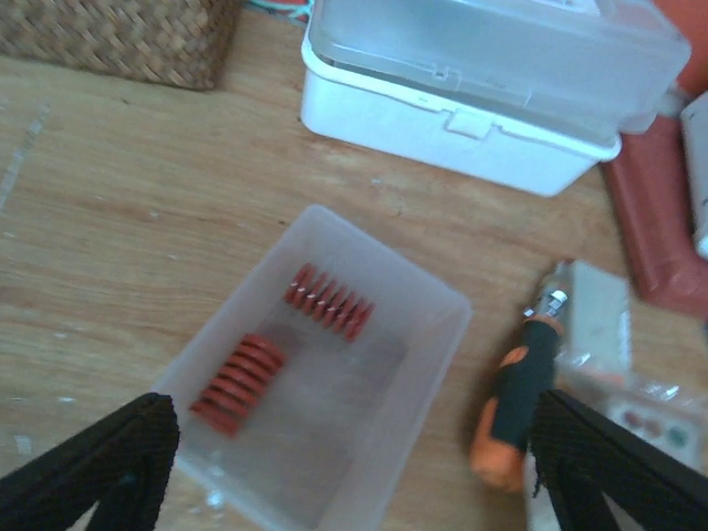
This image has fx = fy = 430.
How far is the point at (31, 356) from me, looking through this camera?
A) 45.8 cm
B) 89.7 cm
C) 23.4 cm
D) 11.9 cm
Answer: C
What depth would a depth sensor at the camera report for the point at (518, 493)?
A) 57.8 cm
B) 26.5 cm
Answer: B
Which has the larger depth value, the point at (425, 301) or the point at (145, 501)?
A) the point at (145, 501)
B) the point at (425, 301)
Answer: B
The point at (188, 481) is how far from the camera?
A) 47.2 cm
B) 22.5 cm
Answer: B
